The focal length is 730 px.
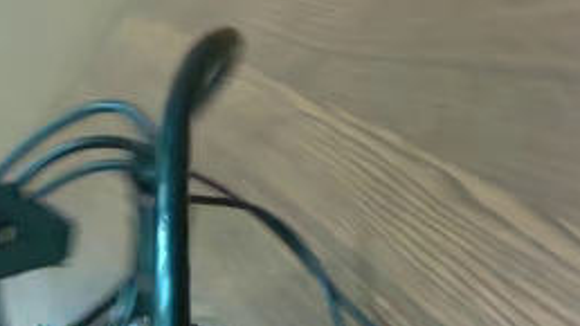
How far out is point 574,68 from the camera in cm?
41.3

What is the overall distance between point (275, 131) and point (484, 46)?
0.178 m

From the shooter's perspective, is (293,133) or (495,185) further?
(293,133)

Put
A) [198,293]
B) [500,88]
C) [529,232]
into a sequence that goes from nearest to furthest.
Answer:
[529,232], [500,88], [198,293]

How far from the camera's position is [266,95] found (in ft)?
2.014

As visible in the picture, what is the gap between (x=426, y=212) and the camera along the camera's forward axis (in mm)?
427

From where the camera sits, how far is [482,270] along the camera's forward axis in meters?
0.382

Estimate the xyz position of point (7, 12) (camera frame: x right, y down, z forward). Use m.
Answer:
(-0.387, -0.206, 0.947)

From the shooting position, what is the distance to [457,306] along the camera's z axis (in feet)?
1.251

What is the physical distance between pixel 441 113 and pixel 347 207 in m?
0.082

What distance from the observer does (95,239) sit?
68.4 cm

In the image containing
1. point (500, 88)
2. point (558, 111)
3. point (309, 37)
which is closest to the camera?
point (558, 111)

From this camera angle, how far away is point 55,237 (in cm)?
25.8

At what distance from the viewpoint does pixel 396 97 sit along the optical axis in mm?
497

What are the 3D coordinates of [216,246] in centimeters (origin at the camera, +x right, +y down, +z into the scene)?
(-5.6, 6.1, 54.6)

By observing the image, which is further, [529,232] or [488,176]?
[488,176]

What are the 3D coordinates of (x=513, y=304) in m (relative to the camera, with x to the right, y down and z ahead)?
(0.101, 0.064, 0.362)

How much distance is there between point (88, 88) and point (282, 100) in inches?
16.97

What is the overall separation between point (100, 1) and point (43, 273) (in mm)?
445

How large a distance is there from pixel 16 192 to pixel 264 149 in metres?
0.328

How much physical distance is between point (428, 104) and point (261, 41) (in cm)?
24.2

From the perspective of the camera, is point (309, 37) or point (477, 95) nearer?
point (477, 95)

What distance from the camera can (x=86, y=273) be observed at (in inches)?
25.90
